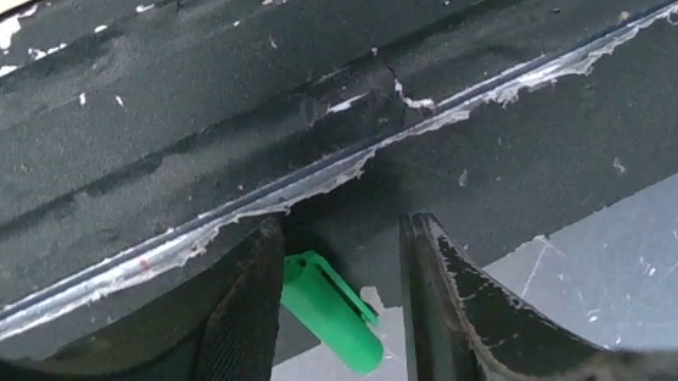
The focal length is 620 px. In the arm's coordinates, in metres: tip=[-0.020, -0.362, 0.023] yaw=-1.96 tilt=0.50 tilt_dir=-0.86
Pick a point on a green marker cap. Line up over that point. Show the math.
Green marker cap: pixel (322, 302)
Spot straight below the gripper: (344, 205)
Gap right in the picture ≈ -0.008 m
Gap up in the picture ≈ -0.024 m
Picture right, in the arm's axes = (cos(yaw), sin(yaw)) = (cos(-1.96), sin(-1.96)) = (-0.379, -0.925)
Picture up, in the arm's axes = (-sin(yaw), cos(yaw)) = (0.925, -0.379)
Move = gap right · picture right + gap up · picture up = -0.008 · (-0.379, -0.925) + (-0.024) · (0.925, -0.379) = (-0.019, 0.016) m
Target = tip + move = (-0.020, -0.362) + (-0.019, 0.016) = (-0.039, -0.346) m
Distance to move = √((-0.019)² + 0.016²) = 0.025 m
Already lined up (within 0.02 m)? 0.025 ≥ 0.02, so no
